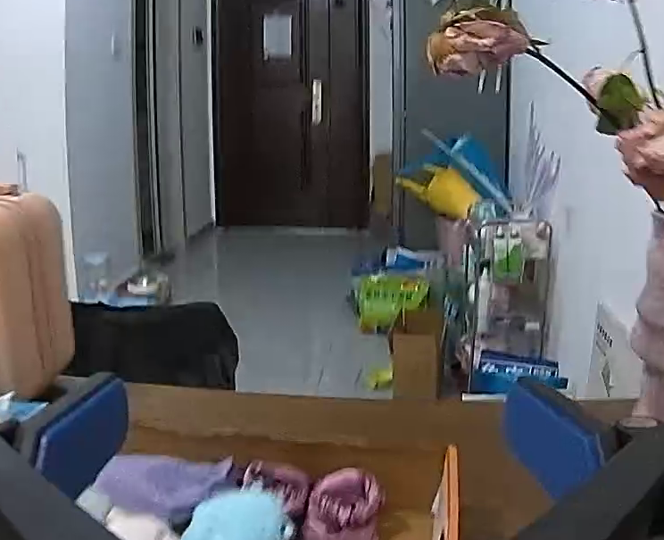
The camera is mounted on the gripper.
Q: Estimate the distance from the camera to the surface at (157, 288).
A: 3.48 metres.
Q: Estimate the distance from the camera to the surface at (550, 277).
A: 2.16 metres.
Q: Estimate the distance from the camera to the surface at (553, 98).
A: 2.11 metres.
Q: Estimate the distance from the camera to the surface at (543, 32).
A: 2.22 metres.
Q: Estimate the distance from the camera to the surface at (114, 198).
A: 3.38 metres.
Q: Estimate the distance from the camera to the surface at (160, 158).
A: 4.04 metres.
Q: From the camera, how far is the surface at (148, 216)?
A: 3.91 metres.
